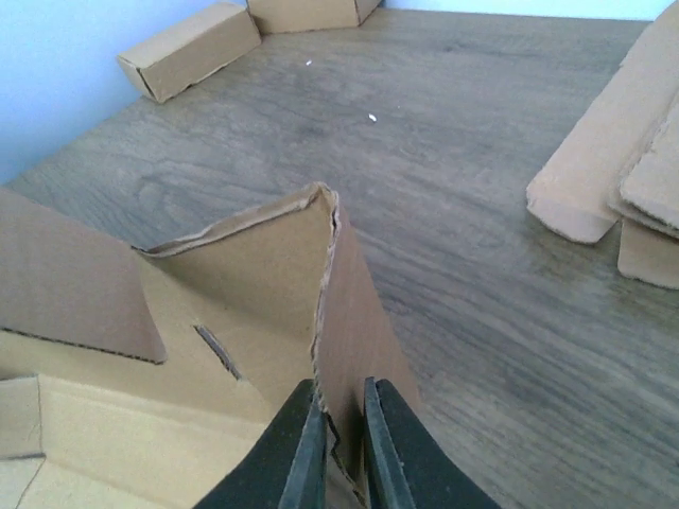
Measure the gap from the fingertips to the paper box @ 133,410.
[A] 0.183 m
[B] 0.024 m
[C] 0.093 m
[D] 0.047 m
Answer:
[A]
